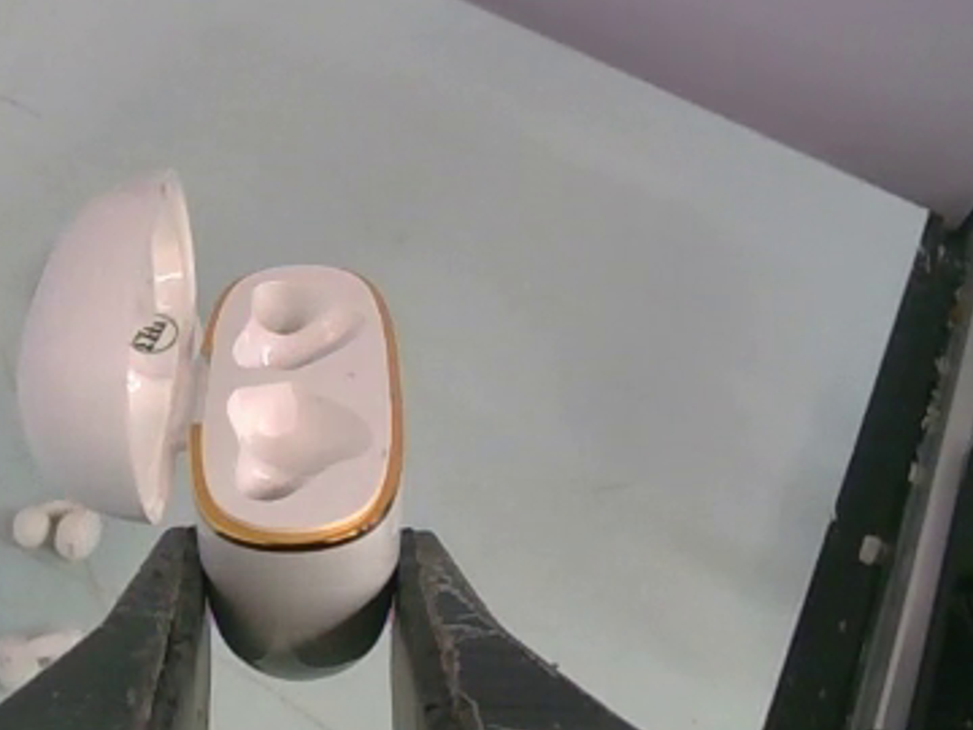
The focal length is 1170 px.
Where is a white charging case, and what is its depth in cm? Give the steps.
Pixel: (263, 393)
Edge pixels: (57, 245), (397, 554)
Size in pixels = √((397 - 57)² + (554 - 245)²) = 459 px
Actual size ≈ 4.8 cm
Distance from the camera = focal length × actual size / size in pixels = 1170 × 4.8 / 459 = 12.2 cm
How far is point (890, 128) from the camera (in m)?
0.638
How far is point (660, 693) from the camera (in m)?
0.385
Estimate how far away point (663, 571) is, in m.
0.417
